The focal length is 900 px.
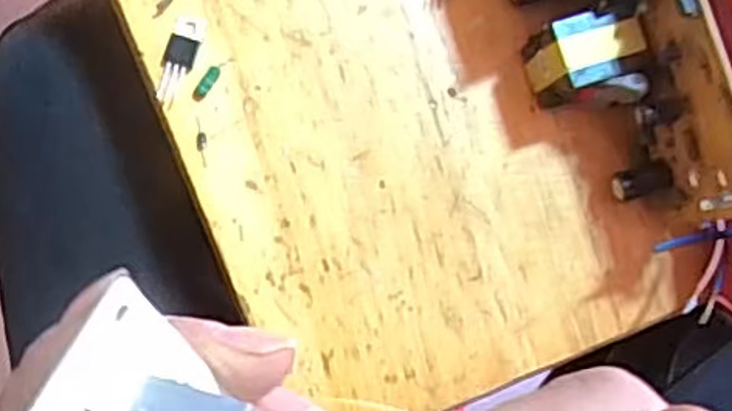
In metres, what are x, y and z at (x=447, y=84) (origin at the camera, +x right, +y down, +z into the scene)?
(0.027, -0.040, 0.303)

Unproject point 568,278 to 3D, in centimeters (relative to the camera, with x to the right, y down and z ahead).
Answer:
(6.7, 2.4, 30.3)

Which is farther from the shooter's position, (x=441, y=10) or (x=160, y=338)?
(x=441, y=10)

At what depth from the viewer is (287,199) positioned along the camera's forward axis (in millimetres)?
297

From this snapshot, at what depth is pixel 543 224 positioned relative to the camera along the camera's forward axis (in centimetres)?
30.3

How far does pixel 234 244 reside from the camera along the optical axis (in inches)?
11.61

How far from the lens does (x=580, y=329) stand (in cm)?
30.2

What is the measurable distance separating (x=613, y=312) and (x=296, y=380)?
10.7cm

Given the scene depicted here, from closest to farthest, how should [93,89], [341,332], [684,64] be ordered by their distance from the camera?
[684,64], [341,332], [93,89]

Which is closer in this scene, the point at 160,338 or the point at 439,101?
the point at 160,338

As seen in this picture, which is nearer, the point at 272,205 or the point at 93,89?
the point at 272,205

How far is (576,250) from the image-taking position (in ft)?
0.99

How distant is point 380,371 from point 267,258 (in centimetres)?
5.2

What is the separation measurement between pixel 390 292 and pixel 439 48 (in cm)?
8.3

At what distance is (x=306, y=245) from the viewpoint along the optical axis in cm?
29.7

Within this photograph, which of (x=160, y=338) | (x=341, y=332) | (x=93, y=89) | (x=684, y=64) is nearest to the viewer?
(x=160, y=338)

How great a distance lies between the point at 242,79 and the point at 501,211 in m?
0.10

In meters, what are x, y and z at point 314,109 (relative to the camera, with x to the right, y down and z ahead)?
(-0.017, -0.032, 0.299)

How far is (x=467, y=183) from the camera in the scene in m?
0.30

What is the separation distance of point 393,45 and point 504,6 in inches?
1.57

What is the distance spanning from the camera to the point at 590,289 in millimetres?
303

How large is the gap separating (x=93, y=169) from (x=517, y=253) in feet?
0.53

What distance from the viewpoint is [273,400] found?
7.95 inches
